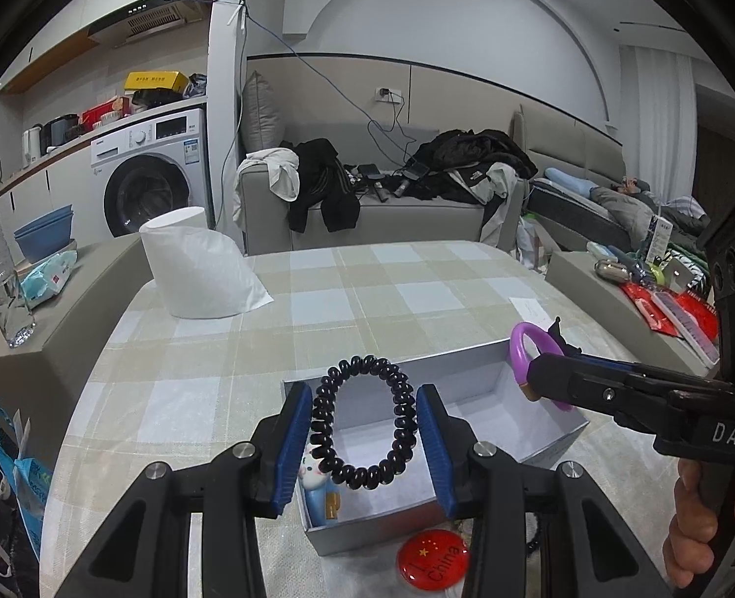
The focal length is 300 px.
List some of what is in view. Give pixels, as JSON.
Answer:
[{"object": "black spiral hair tie", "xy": [365, 424]}]

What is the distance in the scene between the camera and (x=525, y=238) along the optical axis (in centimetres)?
147.7

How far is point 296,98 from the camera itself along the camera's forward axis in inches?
56.30

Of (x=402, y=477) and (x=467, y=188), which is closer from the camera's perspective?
(x=402, y=477)

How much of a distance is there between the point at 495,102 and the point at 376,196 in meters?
1.378

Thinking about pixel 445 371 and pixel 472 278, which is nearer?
pixel 445 371

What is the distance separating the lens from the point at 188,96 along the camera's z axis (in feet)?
3.143

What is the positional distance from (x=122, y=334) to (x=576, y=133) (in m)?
3.006

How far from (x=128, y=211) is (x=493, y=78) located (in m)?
2.381

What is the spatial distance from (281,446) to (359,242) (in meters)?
1.171

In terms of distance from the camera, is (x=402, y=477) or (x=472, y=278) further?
(x=472, y=278)

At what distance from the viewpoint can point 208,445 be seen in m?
0.189

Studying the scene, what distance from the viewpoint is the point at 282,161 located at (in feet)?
3.368

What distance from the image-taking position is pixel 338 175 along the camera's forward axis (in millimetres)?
1281

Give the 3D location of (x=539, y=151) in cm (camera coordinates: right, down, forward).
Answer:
(130.0, -113.3, 183.2)

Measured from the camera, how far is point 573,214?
1526 millimetres

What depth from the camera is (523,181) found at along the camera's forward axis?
131.2cm

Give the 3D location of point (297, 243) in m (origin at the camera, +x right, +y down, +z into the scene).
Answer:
(-0.274, -0.221, 1.162)
